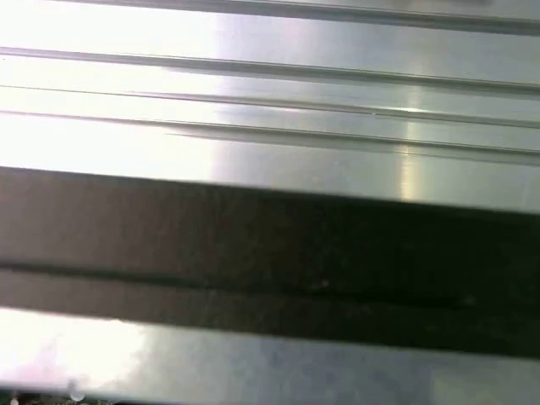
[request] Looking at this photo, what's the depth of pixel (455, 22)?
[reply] Roughly 204 mm from the viewpoint.
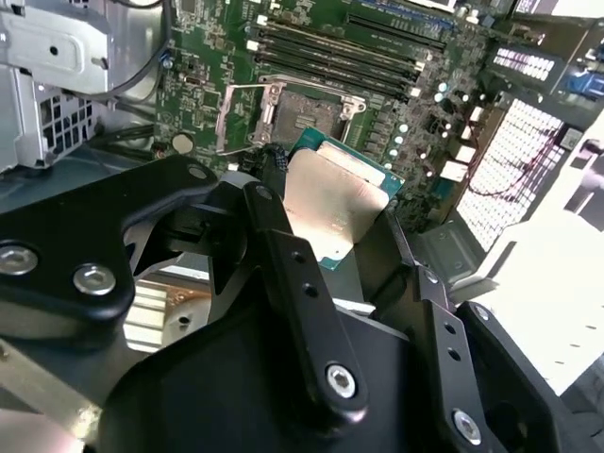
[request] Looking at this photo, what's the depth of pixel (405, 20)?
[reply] Roughly 316 mm from the viewpoint.
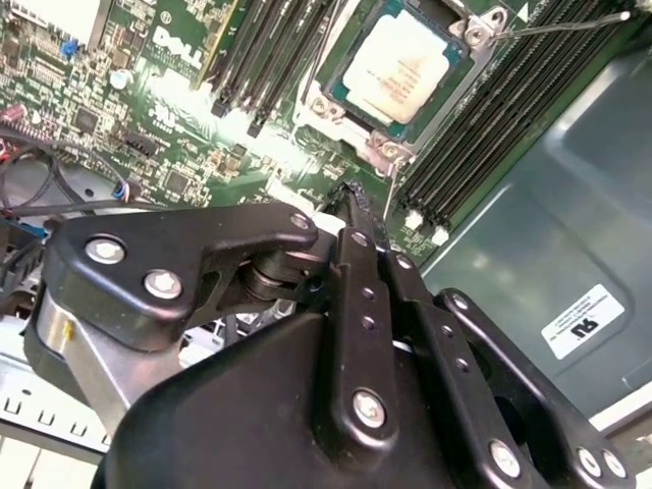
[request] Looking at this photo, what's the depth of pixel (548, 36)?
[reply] Roughly 200 mm from the viewpoint.
